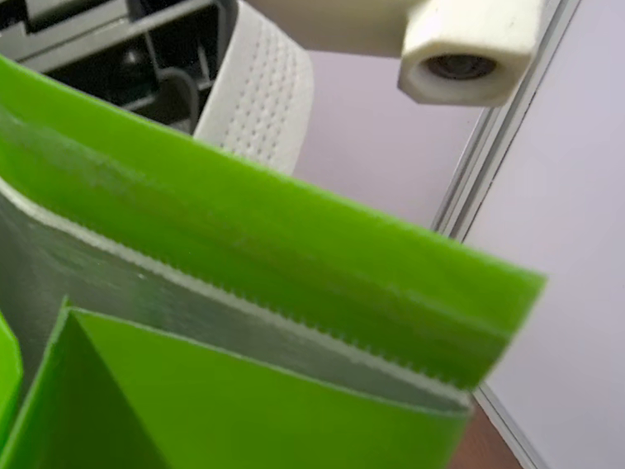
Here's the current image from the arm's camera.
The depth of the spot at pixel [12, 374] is 70 mm.
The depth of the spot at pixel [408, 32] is 165 mm.
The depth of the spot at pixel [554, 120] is 640 mm.
